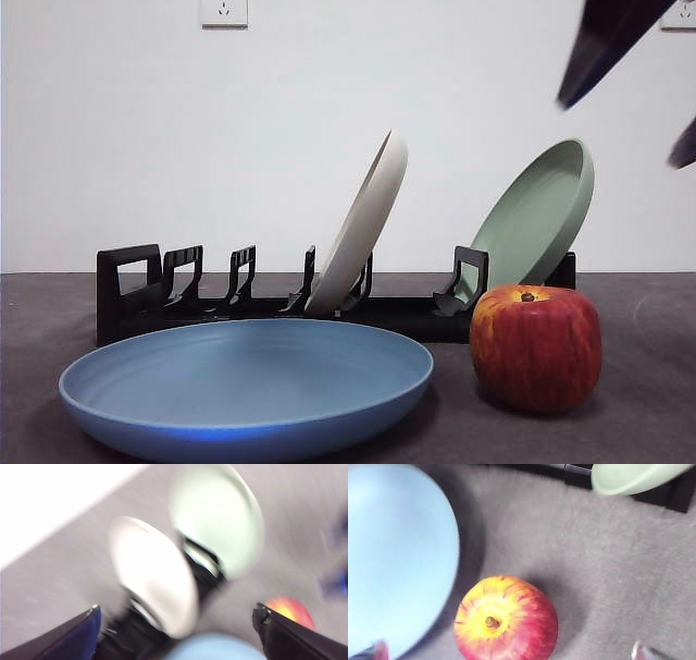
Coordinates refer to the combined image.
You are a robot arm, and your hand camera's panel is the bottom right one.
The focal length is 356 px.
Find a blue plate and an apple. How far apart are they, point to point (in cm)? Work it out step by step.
Blue plate: pixel (357, 561), depth ≈ 34.2 cm
Apple: pixel (505, 626), depth ≈ 22.6 cm
Gap across the image ≈ 15.2 cm
Depth gap = 34.2 - 22.6 = 11.6 cm
Straight-line distance = sqrt(gap across the image^2 + depth gap^2) = sqrt(15.2^2 + 11.6^2) = 19.1 cm
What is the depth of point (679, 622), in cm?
26.0
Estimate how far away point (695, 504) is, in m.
0.279
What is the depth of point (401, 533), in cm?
33.7
